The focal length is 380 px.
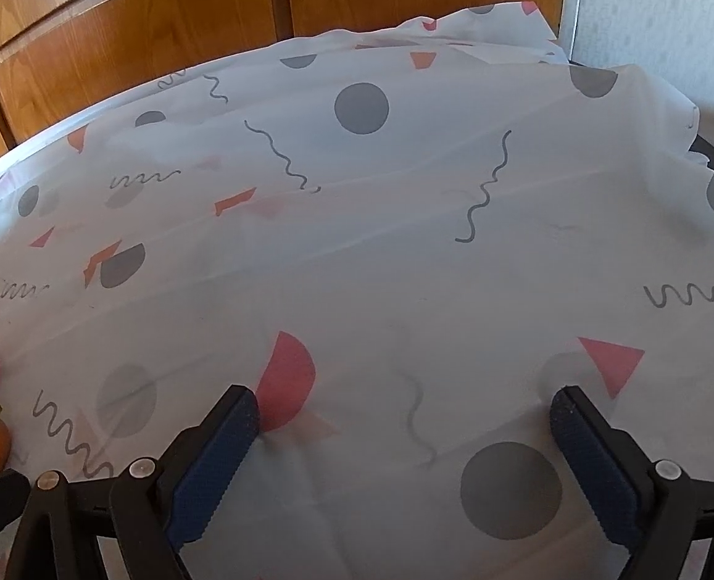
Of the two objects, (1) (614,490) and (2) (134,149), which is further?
(2) (134,149)

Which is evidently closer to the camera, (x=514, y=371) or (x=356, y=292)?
(x=514, y=371)

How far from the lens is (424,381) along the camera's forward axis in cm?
12.0

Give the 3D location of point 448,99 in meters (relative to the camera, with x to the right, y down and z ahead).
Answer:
(0.048, -0.105, 0.186)

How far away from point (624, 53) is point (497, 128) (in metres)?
0.36

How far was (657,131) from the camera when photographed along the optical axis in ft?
0.50

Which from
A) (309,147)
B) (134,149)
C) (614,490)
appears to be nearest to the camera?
(614,490)

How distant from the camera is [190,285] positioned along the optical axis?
15.9 centimetres

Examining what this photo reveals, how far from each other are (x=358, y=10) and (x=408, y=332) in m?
0.40

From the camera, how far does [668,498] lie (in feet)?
0.16

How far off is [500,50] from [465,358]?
0.31m

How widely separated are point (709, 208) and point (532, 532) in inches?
7.61

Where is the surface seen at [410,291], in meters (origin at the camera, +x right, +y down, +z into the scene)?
(0.020, 0.001, 0.145)

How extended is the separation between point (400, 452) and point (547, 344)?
6.4 centimetres

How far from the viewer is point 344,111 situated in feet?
0.66

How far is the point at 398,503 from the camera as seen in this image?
0.10m

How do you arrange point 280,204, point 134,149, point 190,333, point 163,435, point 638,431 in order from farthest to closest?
point 134,149 > point 280,204 > point 190,333 > point 163,435 > point 638,431

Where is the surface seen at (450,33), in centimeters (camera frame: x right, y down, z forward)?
(8.7, -25.9, 31.1)

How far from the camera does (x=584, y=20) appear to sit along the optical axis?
355 mm

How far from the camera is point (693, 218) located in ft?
0.49

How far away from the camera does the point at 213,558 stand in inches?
3.37

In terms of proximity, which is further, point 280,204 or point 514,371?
point 280,204

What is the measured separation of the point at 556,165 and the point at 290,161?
0.16 meters
